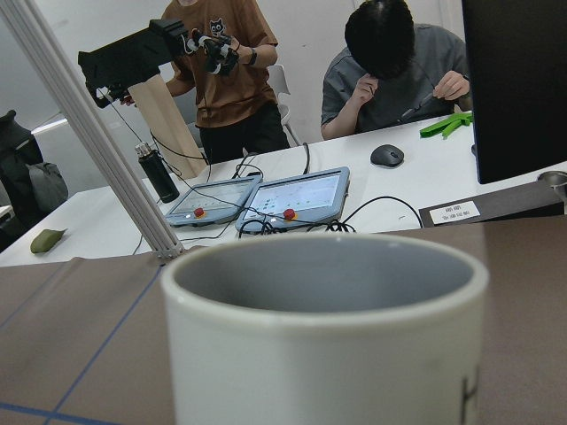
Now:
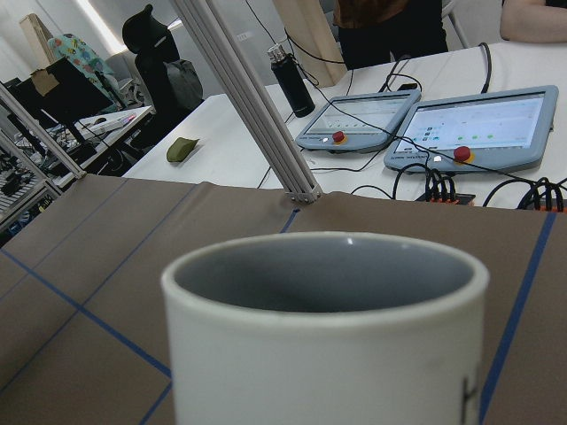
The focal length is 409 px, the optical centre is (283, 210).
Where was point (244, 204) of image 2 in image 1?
[114, 270]
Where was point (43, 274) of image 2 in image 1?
out of view
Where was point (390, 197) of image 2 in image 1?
hidden
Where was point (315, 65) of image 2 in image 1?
[178, 160]
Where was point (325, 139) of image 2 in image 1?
[188, 215]
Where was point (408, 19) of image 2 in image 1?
[254, 127]
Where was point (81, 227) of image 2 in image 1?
out of view
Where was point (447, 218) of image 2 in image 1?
hidden
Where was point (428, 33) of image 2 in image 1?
[270, 137]
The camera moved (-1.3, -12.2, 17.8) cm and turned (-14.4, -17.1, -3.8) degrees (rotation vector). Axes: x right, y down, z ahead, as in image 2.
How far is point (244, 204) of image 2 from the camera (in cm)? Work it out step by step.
Match in image 1: (114, 270)
Lens distortion: small
With the camera's turn undone = (114, 270) rotated by (14.4, 17.1, 3.8) degrees = (245, 159)
Disparity in y = 159 − 204 = -45 px
Pixels from centre = 159 − 210 = -51 px
Depth = (focal length × move down − pixels from centre × move ahead) / disparity = (409 × (-12.2) − (-51) × 17.8) / (-45) = (-4989.8 − (-907.8)) / (-45) = -4082 / (-45) = 90.7 cm
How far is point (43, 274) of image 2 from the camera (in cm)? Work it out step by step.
Match in image 1: out of view, so can't triangulate
Estimated depth ≈ 126.2 cm
